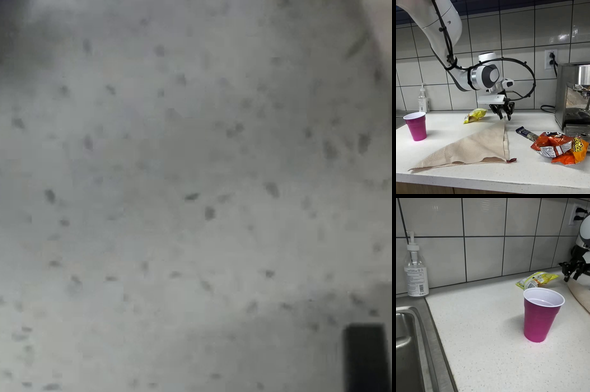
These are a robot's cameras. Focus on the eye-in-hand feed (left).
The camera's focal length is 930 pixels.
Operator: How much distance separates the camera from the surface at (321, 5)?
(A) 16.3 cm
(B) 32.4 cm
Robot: (A)
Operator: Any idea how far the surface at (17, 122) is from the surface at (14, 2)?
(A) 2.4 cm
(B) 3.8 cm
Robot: (A)
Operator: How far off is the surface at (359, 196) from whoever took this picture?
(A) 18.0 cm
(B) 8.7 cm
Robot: (A)
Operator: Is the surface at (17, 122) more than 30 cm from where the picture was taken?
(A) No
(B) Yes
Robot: (A)
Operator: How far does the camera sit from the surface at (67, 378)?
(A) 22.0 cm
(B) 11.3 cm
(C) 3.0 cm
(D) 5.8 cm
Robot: (A)
